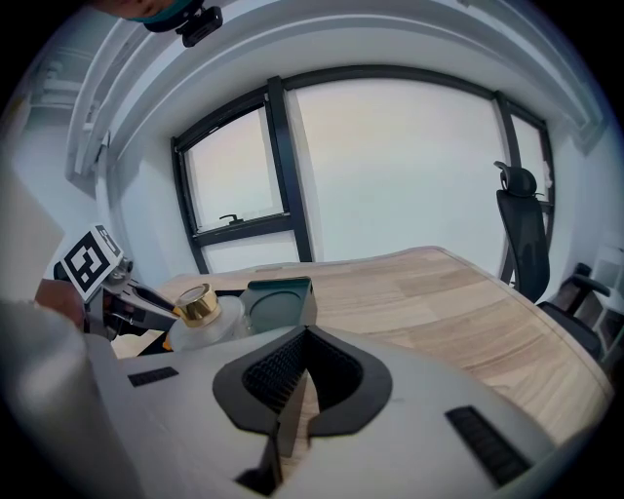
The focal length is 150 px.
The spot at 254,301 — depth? approx. 23.5 centimetres
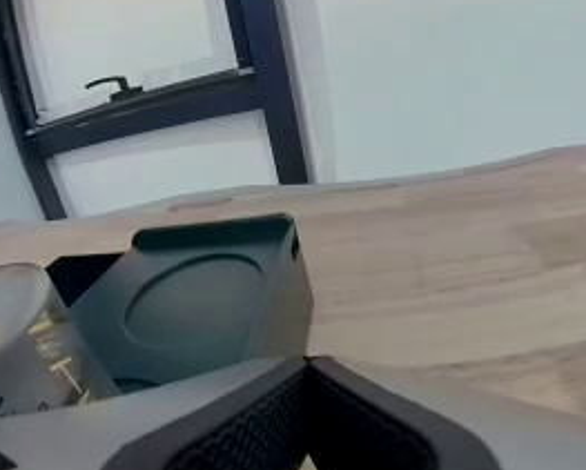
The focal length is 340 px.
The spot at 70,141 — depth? approx. 90.7 centimetres
